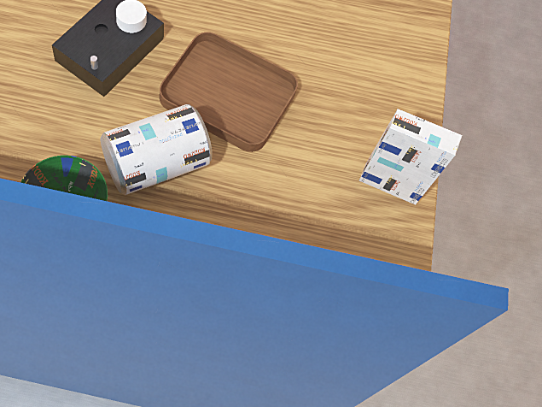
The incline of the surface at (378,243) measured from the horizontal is 0°.
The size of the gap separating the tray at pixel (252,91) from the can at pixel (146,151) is 0.010 meters.
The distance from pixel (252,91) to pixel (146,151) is 0.193 meters.
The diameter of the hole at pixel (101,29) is 0.016 meters.
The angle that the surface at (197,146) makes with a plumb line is 44°.
